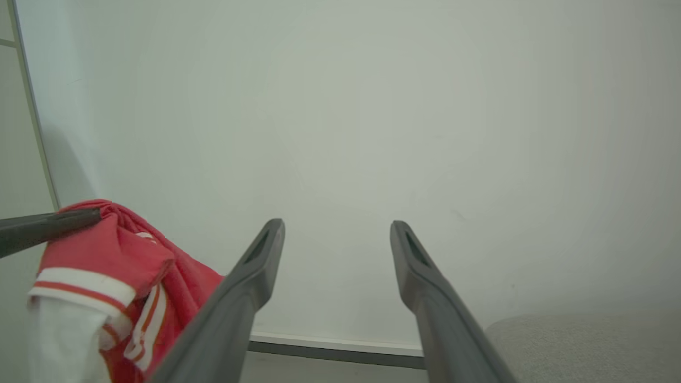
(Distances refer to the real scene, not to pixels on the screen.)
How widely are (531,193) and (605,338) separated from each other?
0.32 m

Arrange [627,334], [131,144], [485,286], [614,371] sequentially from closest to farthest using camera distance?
[614,371]
[627,334]
[485,286]
[131,144]

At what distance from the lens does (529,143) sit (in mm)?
561

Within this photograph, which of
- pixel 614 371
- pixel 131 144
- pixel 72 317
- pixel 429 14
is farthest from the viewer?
pixel 131 144

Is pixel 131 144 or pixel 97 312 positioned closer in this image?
pixel 97 312

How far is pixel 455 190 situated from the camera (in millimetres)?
610

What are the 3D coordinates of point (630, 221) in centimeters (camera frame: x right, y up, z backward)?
(61.7, -6.2, -54.3)

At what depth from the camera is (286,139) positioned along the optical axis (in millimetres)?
669

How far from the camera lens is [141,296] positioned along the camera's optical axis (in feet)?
0.54

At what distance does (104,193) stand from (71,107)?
267mm

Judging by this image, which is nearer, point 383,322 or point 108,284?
point 108,284

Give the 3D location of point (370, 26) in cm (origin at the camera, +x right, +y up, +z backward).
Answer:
(6.2, 34.1, -57.9)

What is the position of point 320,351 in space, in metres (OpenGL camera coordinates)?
(-0.061, -0.479, -0.774)

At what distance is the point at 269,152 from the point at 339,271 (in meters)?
0.36

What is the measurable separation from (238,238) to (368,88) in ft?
1.70

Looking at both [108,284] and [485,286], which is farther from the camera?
[485,286]

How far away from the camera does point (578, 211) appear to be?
22.20 inches

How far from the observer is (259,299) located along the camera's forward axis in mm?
85

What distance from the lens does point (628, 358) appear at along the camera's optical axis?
282 millimetres

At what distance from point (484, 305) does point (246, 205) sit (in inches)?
26.14

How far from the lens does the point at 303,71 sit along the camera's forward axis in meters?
0.63

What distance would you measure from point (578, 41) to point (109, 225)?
29.87 inches

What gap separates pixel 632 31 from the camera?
0.48m
